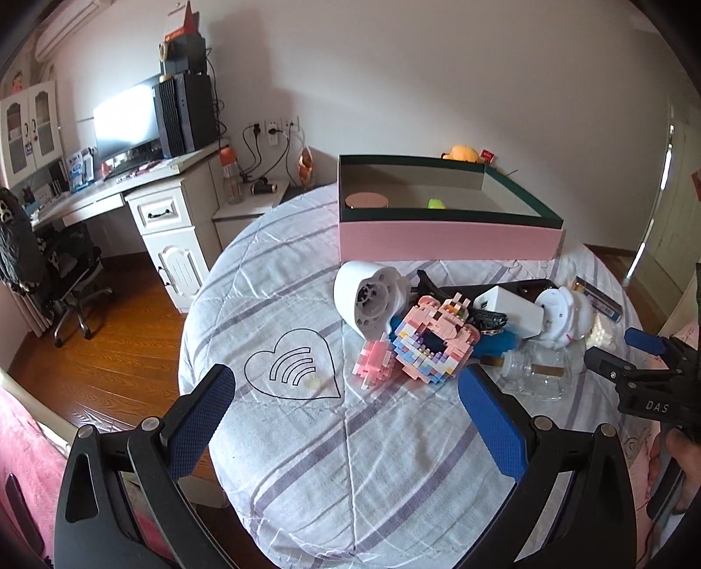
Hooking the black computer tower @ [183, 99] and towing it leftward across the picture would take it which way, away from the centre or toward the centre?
Away from the centre.
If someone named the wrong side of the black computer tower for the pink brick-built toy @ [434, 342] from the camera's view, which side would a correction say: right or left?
Right.
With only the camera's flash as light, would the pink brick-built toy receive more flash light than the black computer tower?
Yes.
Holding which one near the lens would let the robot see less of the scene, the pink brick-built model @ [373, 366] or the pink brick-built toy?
The pink brick-built toy.
